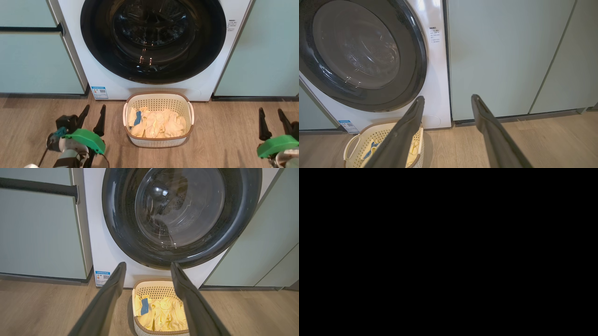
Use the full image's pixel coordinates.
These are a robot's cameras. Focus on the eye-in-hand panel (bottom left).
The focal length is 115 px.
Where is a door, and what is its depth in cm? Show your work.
Position in the image: (121, 225)
Edges: (104, 219), (251, 219)
Size in the image = 251 - 104 = 147 px
True size ≈ 48.8 cm
Distance from the camera = focal length * true size / size in the image = 115 * 48.8 / 147 = 38.2 cm
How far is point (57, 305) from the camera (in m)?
0.536
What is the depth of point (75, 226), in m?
0.401
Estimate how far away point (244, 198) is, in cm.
34.8
